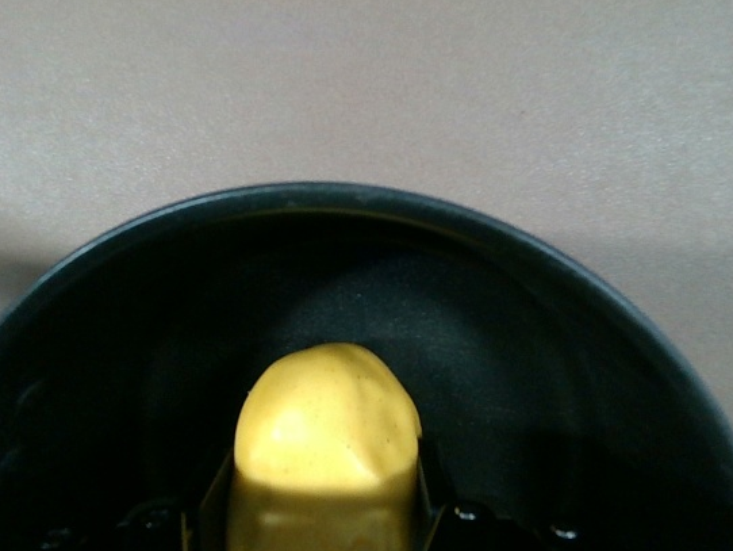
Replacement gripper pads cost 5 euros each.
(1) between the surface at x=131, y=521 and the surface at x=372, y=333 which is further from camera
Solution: the surface at x=372, y=333
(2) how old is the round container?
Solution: The photo doesn't show how old it is, so I can't tell.
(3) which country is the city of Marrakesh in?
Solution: Morocco
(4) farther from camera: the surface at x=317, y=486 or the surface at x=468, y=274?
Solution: the surface at x=468, y=274
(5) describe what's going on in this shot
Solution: A smooth, rounded yellow object sits between the gripper's jaws at the bottom of the frame. Behind it is a round, open container, like a pot or bowl. The container is on a plain, light surface.
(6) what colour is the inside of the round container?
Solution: It's black, or very close to it.
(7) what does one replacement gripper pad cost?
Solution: 5 euros
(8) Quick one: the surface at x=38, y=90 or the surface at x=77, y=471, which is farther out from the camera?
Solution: the surface at x=38, y=90
